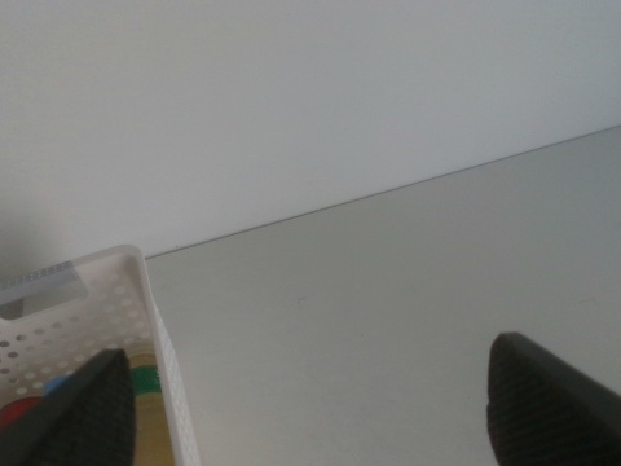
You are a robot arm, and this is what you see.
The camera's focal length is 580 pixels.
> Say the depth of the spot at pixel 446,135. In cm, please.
62.6 cm
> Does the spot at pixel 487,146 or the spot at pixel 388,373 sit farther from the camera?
the spot at pixel 487,146
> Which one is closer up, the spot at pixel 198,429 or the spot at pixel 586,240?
the spot at pixel 198,429
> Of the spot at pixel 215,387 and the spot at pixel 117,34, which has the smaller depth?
the spot at pixel 117,34
